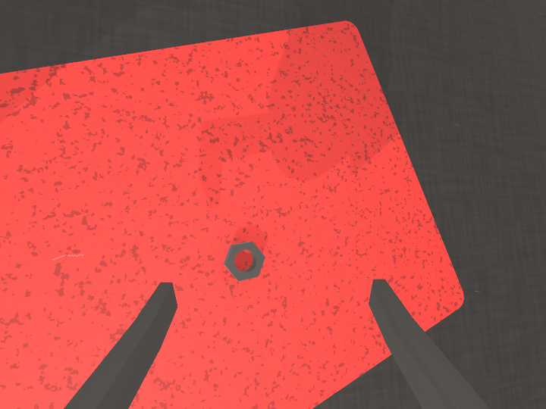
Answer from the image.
Query: Which is nearer to the camera, would you say: the surface at <133, 293> or the surface at <447, 80>? Reply in plain English.
Result: Going with the surface at <133, 293>.
Query: nearer the camera? the surface at <447, 271> or the surface at <228, 92>
Reply in plain English.
Result: I'd say the surface at <228, 92>.
Query: Please tell me the depth of the nut @ <254, 266> as seen from the camera. Reply in plain English.
Result: Somewhere near 193 millimetres.
Query: Can you tell me which is farther away, the surface at <34, 124> or the surface at <188, 23>? Reply in plain English.
Result: The surface at <188, 23>.
Query: distance from the nut @ <254, 266> to the surface at <120, 183>? Reply in plain English.
Result: They're about 112 millimetres apart.
Query: How much distance separates the camera from the surface at <120, 183>? Reply in plain English.
Result: It's 185 millimetres away.
Query: Tell me the distance between the surface at <34, 124> and the surface at <228, 92>. Reply in plain English.
Result: The distance is about 135 millimetres.
Query: What's the as-the-crow-flies distance from the surface at <447, 80> to the surface at <133, 293>? Reply in plain English.
Result: Around 368 millimetres, point to point.
